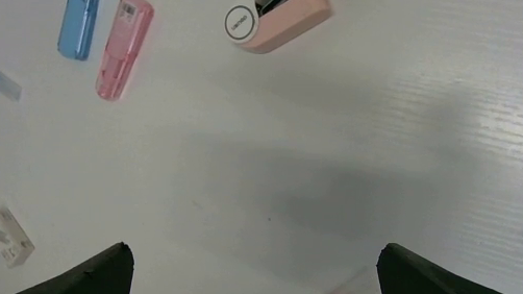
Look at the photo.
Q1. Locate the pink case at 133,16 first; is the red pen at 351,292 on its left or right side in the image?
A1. right

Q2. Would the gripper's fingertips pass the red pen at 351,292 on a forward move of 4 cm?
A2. no

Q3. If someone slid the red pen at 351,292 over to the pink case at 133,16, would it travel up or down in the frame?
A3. up

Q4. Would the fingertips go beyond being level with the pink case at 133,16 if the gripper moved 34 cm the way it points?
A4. yes

